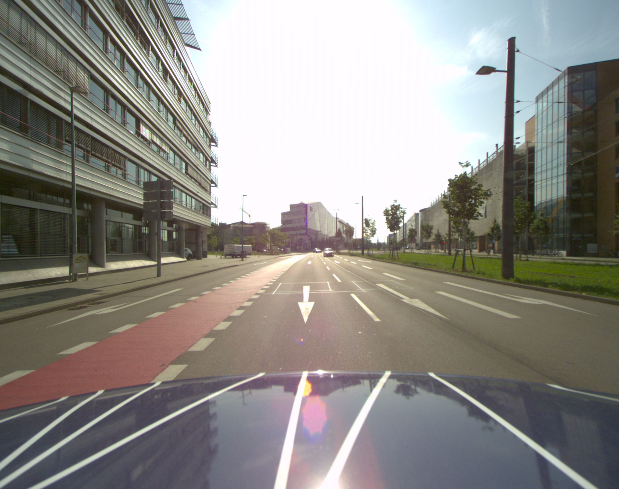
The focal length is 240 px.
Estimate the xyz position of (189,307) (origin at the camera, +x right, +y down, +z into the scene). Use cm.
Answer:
(-362, 189, 728)

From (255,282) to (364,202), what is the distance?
31.1 meters

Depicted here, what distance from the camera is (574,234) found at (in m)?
38.8

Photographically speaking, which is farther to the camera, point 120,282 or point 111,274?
point 111,274

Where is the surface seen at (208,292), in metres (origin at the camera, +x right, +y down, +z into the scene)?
(-4.06, 1.92, 9.70)

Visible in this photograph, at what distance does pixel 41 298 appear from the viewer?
803cm

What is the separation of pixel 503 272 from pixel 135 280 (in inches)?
674

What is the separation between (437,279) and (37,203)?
18673 mm

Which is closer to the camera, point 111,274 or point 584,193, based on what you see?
point 111,274

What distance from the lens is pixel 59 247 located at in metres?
12.0

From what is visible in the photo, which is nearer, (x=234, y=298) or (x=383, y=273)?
(x=234, y=298)

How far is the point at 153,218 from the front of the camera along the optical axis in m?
13.4

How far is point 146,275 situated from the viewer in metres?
14.4

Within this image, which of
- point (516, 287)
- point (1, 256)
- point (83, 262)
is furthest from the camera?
point (83, 262)

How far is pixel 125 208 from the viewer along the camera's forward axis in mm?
16442

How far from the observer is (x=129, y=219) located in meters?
17.7

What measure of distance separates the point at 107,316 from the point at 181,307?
70.4 inches

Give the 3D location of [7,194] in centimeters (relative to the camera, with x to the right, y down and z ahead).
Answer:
(-1227, -201, 978)

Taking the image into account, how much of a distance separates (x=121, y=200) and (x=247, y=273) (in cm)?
880

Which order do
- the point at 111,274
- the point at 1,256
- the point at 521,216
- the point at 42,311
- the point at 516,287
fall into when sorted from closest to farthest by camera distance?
the point at 42,311, the point at 516,287, the point at 1,256, the point at 111,274, the point at 521,216

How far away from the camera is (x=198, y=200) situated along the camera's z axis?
95.7 ft

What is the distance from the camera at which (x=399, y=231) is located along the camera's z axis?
25.5 m

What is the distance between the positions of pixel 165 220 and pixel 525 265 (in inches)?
1054
